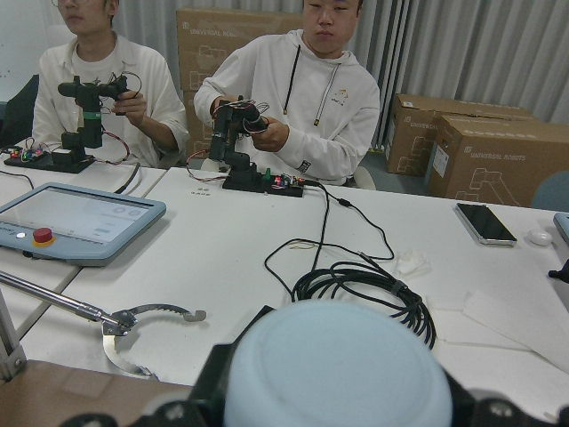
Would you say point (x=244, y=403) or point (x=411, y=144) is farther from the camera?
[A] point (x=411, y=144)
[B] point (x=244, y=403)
A
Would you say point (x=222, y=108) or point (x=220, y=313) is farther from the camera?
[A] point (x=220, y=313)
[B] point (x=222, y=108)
B
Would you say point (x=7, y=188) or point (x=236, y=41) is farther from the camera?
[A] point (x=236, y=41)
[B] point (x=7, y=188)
A
